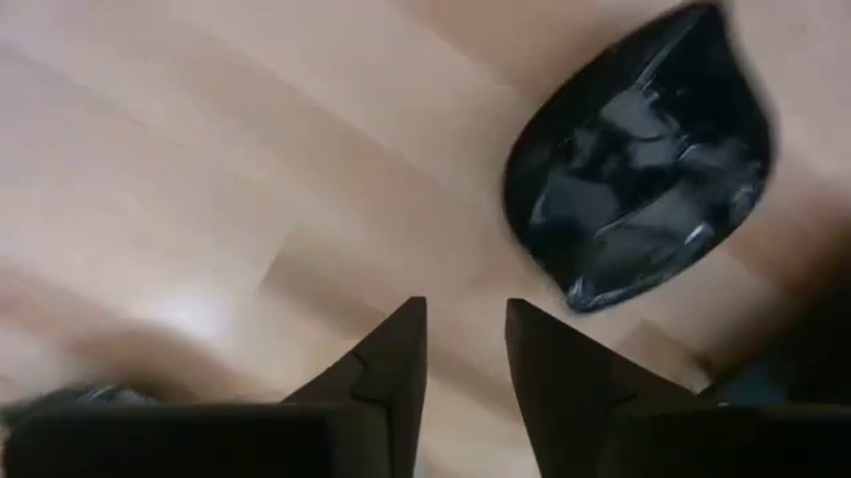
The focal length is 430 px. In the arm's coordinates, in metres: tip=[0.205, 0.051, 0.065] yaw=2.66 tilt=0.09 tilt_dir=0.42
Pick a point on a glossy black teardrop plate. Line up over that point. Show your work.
Glossy black teardrop plate: pixel (636, 170)
Spot straight below the gripper: (462, 211)
Error right in the image: about 0.054 m
Error up in the image: about 0.027 m
Image right, in the arm's axes = (cos(yaw), sin(yaw)) = (cos(2.66), sin(2.66)) = (-0.886, 0.463)
Image up, in the arm's axes = (-sin(yaw), cos(yaw)) = (-0.463, -0.886)
Move = error right * image right + error up * image up = 0.054 * (-0.886, 0.463) + 0.027 * (-0.463, -0.886) = (-0.060, 0.001) m
Goal = tip + move = (0.205, 0.051) + (-0.060, 0.001) = (0.145, 0.052) m
Distance to move = sqrt((-0.060)^2 + 0.001^2) = 0.060 m
Lined up before moving (within 0.02 m)? 0.060 >= 0.02, so no
